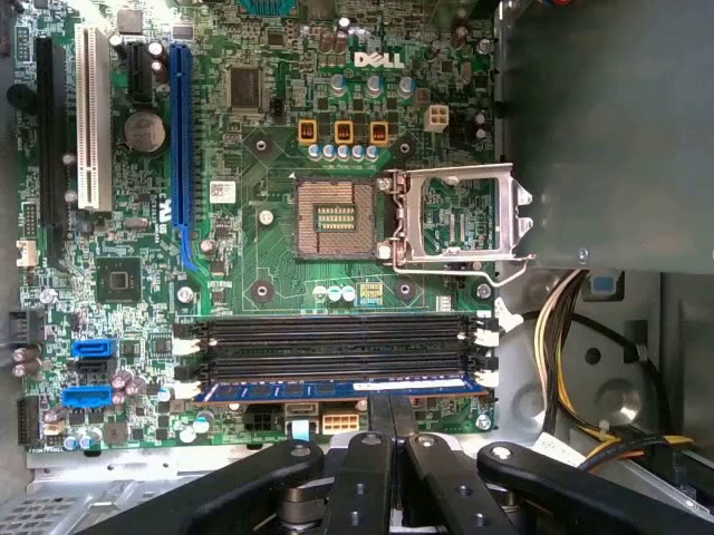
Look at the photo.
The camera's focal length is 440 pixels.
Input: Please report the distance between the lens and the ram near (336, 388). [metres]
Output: About 0.211 metres.
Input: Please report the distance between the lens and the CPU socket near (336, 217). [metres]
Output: About 0.229 metres.
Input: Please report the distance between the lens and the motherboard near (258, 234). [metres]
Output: About 0.227 metres.
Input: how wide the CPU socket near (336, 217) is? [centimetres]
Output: 4.0 centimetres
